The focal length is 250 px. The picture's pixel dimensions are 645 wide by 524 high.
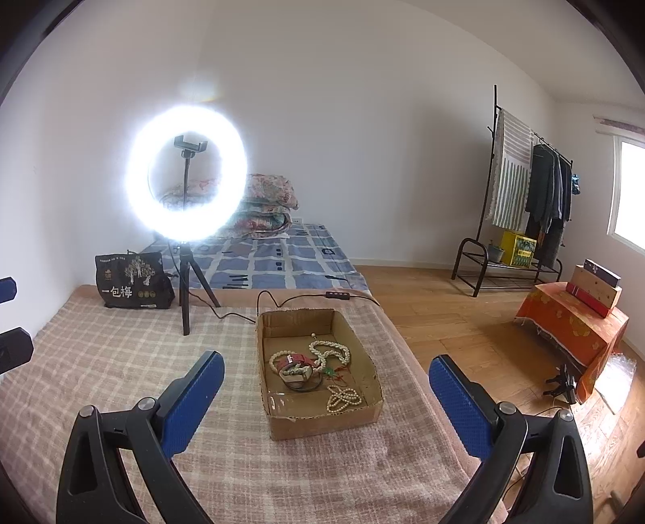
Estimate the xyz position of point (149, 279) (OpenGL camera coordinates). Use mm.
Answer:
(-443, 2, -516)

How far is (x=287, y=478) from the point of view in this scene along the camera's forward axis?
24.0cm

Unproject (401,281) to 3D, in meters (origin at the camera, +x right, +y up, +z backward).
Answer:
(0.547, -0.011, -1.721)

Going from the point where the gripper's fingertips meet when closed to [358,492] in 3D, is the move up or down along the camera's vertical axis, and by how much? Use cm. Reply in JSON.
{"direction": "down", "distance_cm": 23.0}

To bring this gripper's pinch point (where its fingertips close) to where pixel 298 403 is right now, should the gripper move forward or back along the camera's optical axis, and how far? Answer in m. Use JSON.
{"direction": "forward", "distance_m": 0.227}

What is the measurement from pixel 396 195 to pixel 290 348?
1609 mm

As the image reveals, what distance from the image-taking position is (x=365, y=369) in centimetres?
39.5

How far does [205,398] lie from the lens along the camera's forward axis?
85 millimetres

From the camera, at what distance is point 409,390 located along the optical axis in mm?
389

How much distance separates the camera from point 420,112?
4.831ft

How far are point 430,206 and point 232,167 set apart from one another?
1789 millimetres

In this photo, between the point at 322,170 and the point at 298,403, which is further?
the point at 322,170

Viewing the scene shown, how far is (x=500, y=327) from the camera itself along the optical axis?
1.225m

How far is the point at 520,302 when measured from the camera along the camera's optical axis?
1.576 meters

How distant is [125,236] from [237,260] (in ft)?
1.825

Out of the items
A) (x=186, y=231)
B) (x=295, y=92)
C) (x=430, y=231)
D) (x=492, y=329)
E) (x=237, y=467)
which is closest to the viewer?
(x=237, y=467)

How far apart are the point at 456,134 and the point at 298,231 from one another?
1532mm

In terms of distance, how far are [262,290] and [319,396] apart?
0.400m

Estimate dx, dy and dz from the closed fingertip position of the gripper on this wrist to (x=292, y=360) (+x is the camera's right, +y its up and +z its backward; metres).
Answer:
(-0.051, -0.089, -0.243)

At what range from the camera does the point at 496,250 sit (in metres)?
1.617

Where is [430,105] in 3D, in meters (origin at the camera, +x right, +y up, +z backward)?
(0.824, 1.360, -1.447)

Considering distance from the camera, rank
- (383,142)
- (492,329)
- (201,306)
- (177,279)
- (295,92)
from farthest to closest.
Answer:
(383,142)
(295,92)
(492,329)
(177,279)
(201,306)

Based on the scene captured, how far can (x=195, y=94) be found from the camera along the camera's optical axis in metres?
1.185

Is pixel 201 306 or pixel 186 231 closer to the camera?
pixel 186 231

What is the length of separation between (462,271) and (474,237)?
0.349 m

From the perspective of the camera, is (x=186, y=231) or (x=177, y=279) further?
(x=177, y=279)

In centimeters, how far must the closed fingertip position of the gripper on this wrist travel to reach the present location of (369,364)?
28.5
